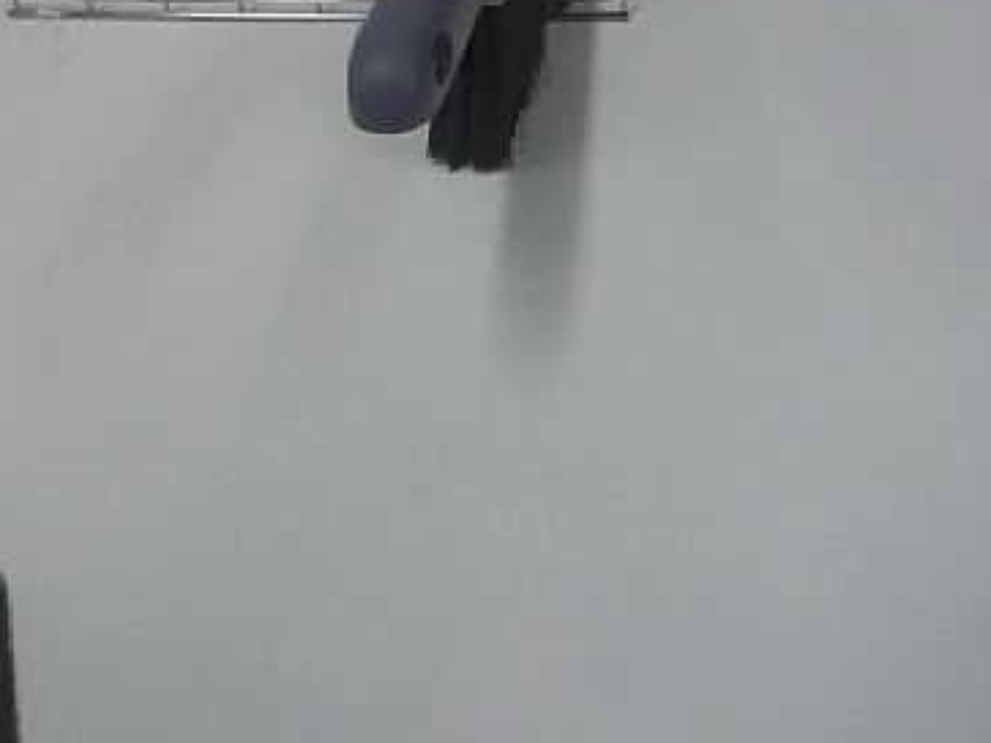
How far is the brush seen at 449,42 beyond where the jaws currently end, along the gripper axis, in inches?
12.7

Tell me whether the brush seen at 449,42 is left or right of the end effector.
left

